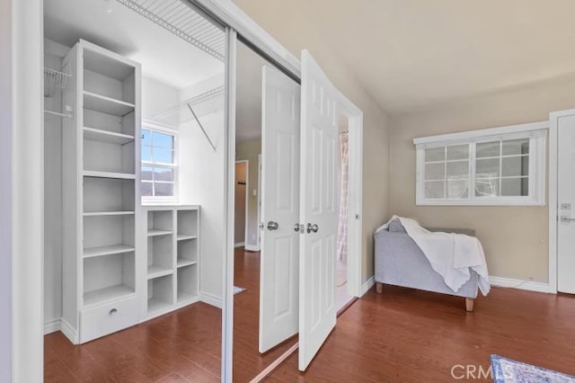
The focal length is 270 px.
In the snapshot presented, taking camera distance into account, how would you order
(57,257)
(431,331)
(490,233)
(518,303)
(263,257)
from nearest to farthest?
(57,257), (263,257), (431,331), (518,303), (490,233)

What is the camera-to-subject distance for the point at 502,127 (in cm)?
338

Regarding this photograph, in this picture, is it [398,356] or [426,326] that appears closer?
[398,356]

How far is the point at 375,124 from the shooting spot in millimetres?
3598

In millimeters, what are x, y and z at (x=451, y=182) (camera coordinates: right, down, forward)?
(2312, -120, 3760)

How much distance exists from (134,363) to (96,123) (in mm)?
1118

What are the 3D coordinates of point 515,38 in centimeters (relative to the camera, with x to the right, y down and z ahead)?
(193, -130, 226)

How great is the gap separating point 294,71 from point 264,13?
423mm

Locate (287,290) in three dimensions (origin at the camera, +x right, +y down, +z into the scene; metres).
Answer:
(0.00, 0.73, 1.96)

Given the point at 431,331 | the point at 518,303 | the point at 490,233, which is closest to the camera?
the point at 431,331

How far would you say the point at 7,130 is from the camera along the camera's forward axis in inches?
27.4

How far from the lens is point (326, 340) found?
2.09m

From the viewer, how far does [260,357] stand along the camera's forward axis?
170cm

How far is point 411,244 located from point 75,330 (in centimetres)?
282

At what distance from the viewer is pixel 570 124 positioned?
9.93 feet

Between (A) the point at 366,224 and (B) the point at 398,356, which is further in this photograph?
(A) the point at 366,224

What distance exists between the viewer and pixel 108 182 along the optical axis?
1.22m

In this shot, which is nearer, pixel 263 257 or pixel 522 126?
pixel 263 257

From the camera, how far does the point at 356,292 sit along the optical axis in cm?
302

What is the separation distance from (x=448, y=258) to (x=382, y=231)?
0.74 meters

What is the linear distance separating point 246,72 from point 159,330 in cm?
150

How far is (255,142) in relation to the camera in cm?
165

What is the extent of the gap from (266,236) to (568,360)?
224 cm
